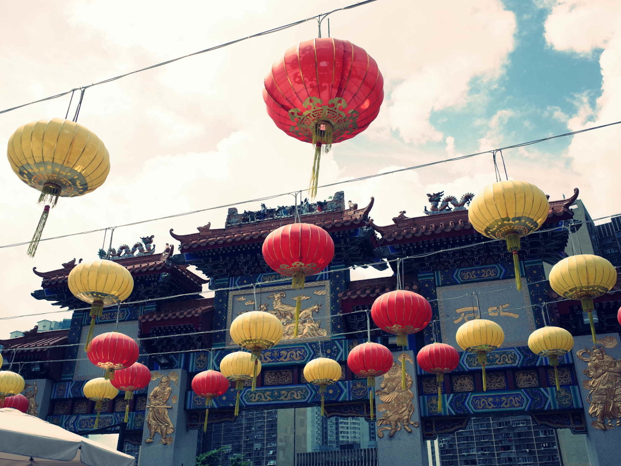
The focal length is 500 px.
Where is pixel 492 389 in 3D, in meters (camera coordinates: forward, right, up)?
(11.68, 4.23, -3.63)

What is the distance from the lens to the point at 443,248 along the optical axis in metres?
12.9

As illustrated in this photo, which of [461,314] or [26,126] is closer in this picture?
[26,126]

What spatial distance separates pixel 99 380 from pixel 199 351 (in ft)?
9.60

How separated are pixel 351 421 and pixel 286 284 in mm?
28503

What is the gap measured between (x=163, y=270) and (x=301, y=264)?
8.35 meters

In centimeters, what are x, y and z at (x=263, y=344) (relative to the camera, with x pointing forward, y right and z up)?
(980, -91, -217)

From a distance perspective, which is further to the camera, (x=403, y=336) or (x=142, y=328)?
(x=142, y=328)

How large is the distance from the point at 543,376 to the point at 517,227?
650cm

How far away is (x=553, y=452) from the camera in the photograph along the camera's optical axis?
826 inches

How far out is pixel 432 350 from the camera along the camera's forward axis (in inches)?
412

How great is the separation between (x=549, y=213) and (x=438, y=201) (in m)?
2.88

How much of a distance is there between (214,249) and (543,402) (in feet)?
30.4

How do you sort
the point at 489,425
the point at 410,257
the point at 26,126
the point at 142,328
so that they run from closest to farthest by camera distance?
the point at 26,126, the point at 410,257, the point at 142,328, the point at 489,425

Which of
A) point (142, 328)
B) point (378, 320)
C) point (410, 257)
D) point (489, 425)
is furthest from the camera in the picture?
point (489, 425)

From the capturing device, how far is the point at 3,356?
49.9 ft

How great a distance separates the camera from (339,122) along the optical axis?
5.30m

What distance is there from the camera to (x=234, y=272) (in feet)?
48.7

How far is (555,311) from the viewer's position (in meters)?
11.5

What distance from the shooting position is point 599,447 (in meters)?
10.4

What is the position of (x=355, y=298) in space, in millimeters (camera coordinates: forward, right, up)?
(12649, 1132, -1644)

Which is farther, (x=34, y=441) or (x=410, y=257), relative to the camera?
(x=410, y=257)

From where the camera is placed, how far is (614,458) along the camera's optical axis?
10206 millimetres
